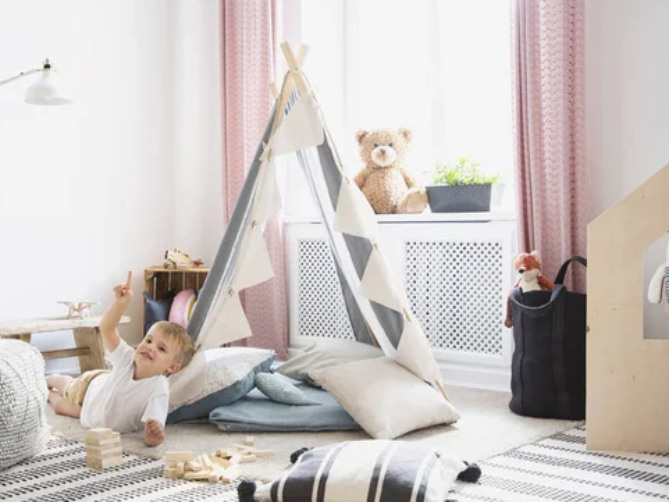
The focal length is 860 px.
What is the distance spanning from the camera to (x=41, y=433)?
8.26 ft

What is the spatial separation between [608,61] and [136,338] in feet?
8.75

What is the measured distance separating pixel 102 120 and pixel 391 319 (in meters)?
2.00

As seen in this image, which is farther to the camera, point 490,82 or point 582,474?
point 490,82

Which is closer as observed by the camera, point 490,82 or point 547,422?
point 547,422

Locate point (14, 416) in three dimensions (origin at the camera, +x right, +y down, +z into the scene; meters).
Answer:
(-0.89, 0.46, 2.37)

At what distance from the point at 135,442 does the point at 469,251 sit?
171cm

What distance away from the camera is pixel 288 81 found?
3096 mm

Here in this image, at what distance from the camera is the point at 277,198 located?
3.08m

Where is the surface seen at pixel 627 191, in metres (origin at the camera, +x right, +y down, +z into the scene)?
(1.18, -0.24, 3.47)

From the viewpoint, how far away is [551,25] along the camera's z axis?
11.3ft

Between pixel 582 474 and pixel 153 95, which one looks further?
pixel 153 95

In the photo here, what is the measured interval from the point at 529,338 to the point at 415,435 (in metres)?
0.60

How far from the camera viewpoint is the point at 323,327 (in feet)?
14.1

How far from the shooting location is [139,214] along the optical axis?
4454 mm

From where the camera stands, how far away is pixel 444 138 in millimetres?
4307

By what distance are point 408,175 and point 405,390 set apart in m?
1.57

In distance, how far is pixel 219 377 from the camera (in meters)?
2.98

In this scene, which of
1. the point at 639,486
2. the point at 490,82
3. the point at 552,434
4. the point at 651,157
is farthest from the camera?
the point at 490,82

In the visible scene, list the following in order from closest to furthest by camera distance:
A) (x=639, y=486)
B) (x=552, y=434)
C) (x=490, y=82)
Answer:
(x=639, y=486) → (x=552, y=434) → (x=490, y=82)

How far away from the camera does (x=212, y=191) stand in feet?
15.6

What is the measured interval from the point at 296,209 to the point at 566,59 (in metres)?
1.69

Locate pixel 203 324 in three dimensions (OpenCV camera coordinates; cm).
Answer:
(-47, 27, 309)
